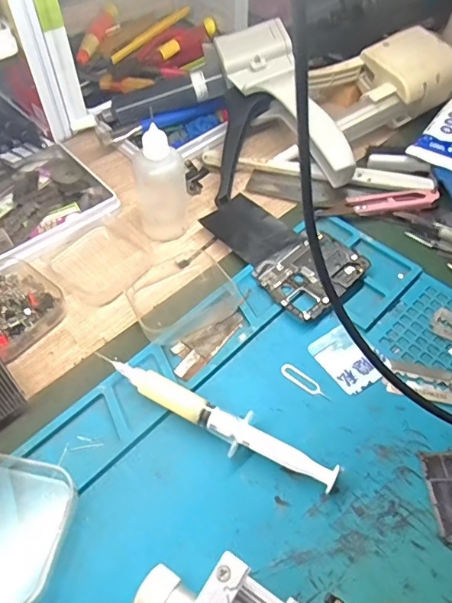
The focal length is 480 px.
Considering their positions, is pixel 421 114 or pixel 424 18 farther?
pixel 424 18

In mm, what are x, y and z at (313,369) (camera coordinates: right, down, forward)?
(52, 40, 286)

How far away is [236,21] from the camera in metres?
0.48

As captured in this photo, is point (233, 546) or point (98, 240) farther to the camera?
point (98, 240)

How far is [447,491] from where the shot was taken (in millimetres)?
243

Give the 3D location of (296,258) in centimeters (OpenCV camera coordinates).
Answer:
(4.9, -3.0, 33.2)

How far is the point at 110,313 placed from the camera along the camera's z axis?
1.040ft

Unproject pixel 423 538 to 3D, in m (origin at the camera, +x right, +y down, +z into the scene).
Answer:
(0.095, 0.114, 0.231)

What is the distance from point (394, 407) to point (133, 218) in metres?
0.23

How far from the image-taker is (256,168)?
0.40 meters

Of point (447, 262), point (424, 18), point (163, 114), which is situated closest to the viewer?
point (447, 262)

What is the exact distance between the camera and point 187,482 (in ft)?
0.81

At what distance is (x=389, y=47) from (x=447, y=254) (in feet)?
0.64

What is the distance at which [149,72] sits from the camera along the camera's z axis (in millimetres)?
445

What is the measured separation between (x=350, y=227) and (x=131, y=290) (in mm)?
163

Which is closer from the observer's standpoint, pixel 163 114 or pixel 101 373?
pixel 101 373

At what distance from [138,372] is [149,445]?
0.04m

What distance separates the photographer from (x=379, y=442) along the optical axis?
26.0 cm

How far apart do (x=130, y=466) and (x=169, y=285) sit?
126mm

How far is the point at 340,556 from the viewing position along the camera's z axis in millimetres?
227

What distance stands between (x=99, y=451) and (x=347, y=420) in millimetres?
136

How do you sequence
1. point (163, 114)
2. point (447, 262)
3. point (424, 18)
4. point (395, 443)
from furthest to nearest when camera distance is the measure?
1. point (424, 18)
2. point (163, 114)
3. point (447, 262)
4. point (395, 443)

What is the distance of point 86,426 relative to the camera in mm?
265
